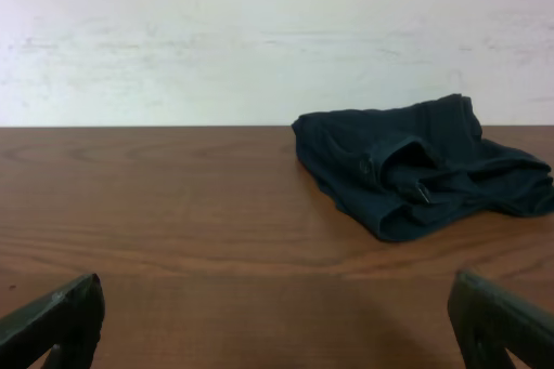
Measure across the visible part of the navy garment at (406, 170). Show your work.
Physical span: about 24.0 cm
Endpoints: (316, 182), (528, 154)
Span in pixels = sqrt((528 - 316)^2 + (182 - 154)^2) = 214 px
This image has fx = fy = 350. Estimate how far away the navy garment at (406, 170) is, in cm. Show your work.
Depth = focal length * physical span / span in pixels = 350 * 24.0 / 214 = 39.3 cm
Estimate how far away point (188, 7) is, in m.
0.530
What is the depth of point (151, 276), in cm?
32.6
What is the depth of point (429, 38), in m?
0.542
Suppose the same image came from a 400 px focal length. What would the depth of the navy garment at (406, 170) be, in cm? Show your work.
Depth = focal length * physical span / span in pixels = 400 * 24.0 / 214 = 44.9 cm
